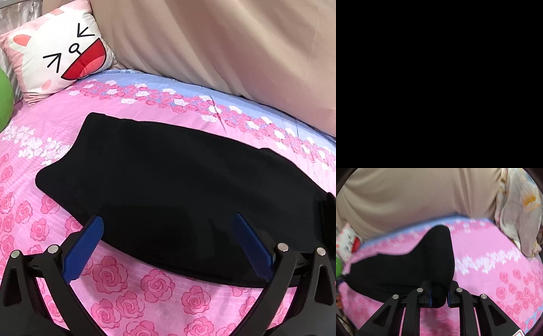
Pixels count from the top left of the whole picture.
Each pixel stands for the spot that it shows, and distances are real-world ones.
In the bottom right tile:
The point at [410, 195] and the point at [495, 201] are 49.5 centimetres apart.
The estimated distance from the point at [480, 256] to the point at [428, 317] is 20.6 centimetres.
Measured point to point, the point at [496, 267] and the point at [470, 224] are 27.2 centimetres apart.
